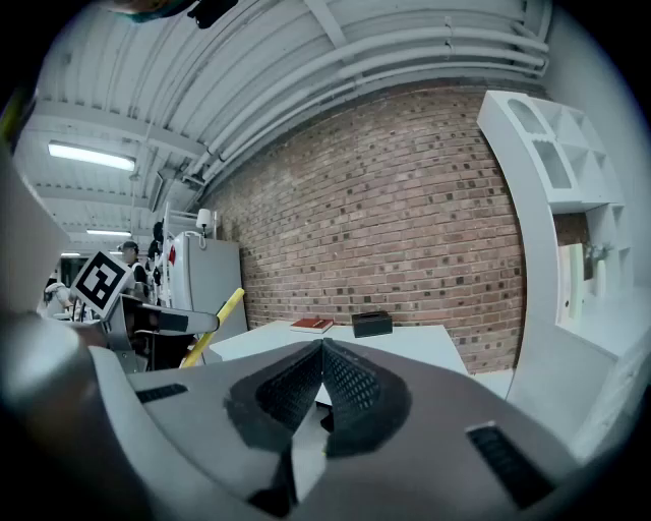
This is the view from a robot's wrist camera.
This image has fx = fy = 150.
Question: What's the length of the vector from the utility knife located at (230, 305) to point (414, 319), in millimeters? Roughly is fine. Tell me briefly.
Answer: Roughly 894 mm.

Question: Say how far point (263, 231) is from point (394, 290). In millimeters, please. Roughly is fine. Tell me briefly.
Answer: Roughly 1134 mm.

Question: Point (394, 290) — depth, in millimeters? Roughly is fine. Tell me briefly.
Answer: About 826 mm from the camera.

Question: how far away is point (414, 319) from the camera in this shot
In millimeters, please. Roughly is fine. Tell me briefly.
Answer: Depth: 768 mm.

Question: From where this photo was taken, how far away is the utility knife located at (230, 305), in millimeters? Roughly is fine. Answer in a sentence.
Answer: It's about 203 mm away.

